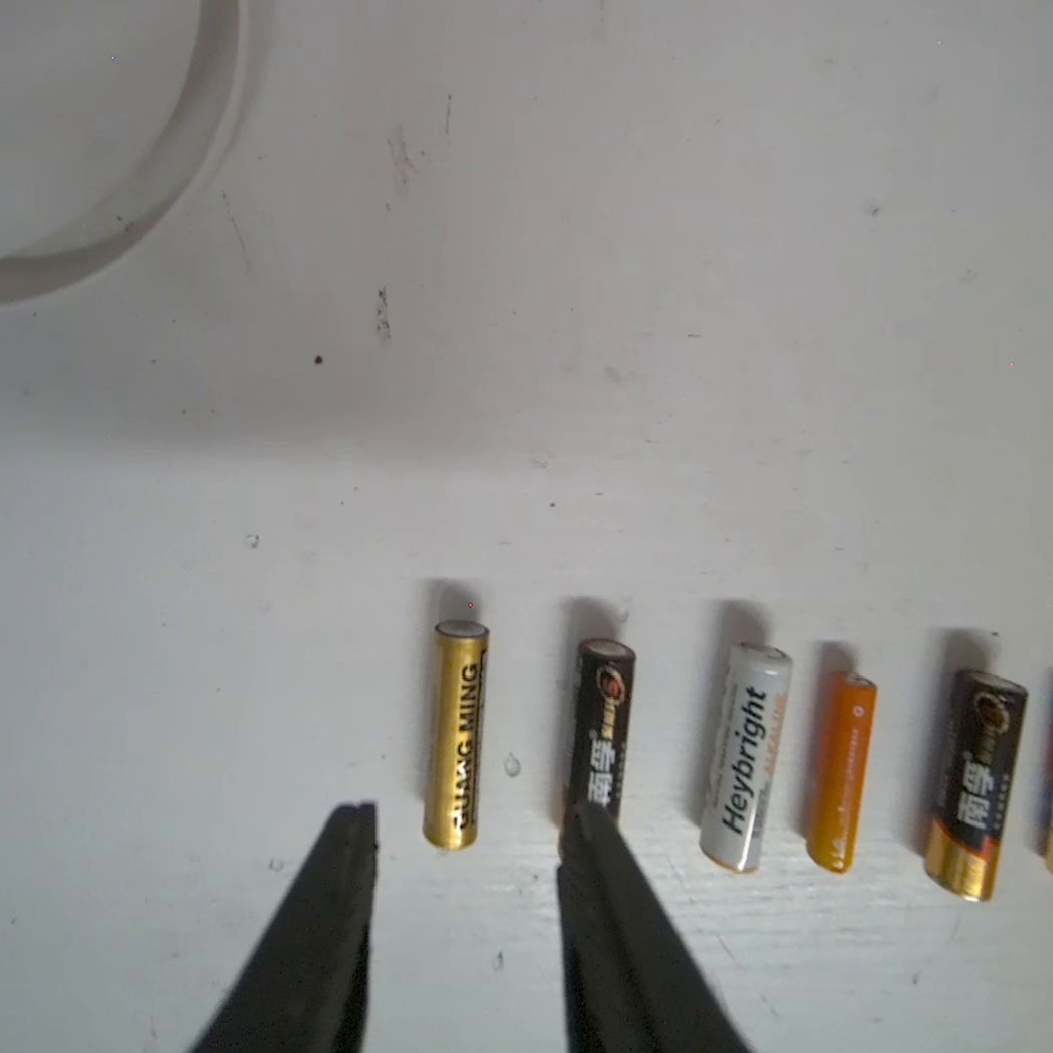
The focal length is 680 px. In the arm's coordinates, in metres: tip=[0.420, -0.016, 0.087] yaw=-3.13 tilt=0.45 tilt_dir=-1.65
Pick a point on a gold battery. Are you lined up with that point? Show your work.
Gold battery: at (458, 633)
Going straight down, the gripper lands at: (463, 672)
Gap right in the picture ~ -0.001 m
Gap up in the picture ~ 0.008 m
Picture right, in the arm's axes = (cos(yaw), sin(yaw)) = (cos(-3.13), sin(-3.13)) = (-1.000, -0.012)
Picture up, in the arm's axes = (-sin(yaw), cos(yaw)) = (0.012, -1.000)
Move = gap right * picture right + gap up * picture up = -0.001 * (-1.000, -0.012) + 0.008 * (0.012, -1.000) = (0.001, -0.008) m
Target = tip + move = (0.420, -0.016) + (0.001, -0.008) = (0.421, -0.024) m
Length of the move = sqrt(0.001**2 + (-0.008)**2) = 0.008 m
Lined up (within 0.02 m)? 0.008 < 0.02, so yes
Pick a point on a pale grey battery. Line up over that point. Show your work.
Pale grey battery: at (760, 667)
Going straight down, the gripper lands at: (463, 672)
Gap right in the picture ~ 0.070 m
Gap up in the picture ~ 0.000 m
Picture right, in the arm's axes = (cos(yaw), sin(yaw)) = (cos(-3.13), sin(-3.13)) = (-1.000, -0.012)
Picture up, in the arm's axes = (-sin(yaw), cos(yaw)) = (0.012, -1.000)
Move = gap right * picture right + gap up * picture up = 0.070 * (-1.000, -0.012) + 0.000 * (0.012, -1.000) = (-0.070, -0.001) m
Target = tip + move = (0.420, -0.016) + (-0.070, -0.001) = (0.350, -0.017) m
Length of the move = sqrt((-0.070)**2 + (-0.001)**2) = 0.070 m
Lined up before moving (within 0.02 m)? 0.070 >= 0.02, so no
